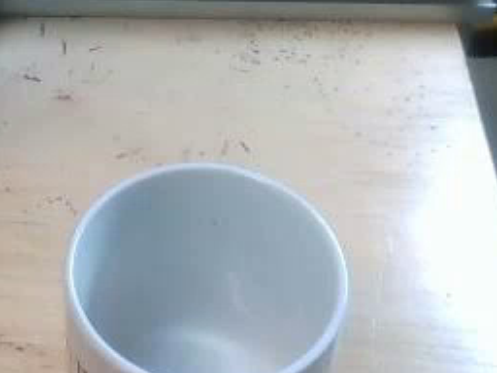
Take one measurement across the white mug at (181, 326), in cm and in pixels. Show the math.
Actual span ≈ 7.9 cm
Endpoints: (66, 326), (344, 326)
Span in pixels = 344 − 66 = 278 px
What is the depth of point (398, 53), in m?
0.555
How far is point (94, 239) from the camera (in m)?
0.372
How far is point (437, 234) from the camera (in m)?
0.474
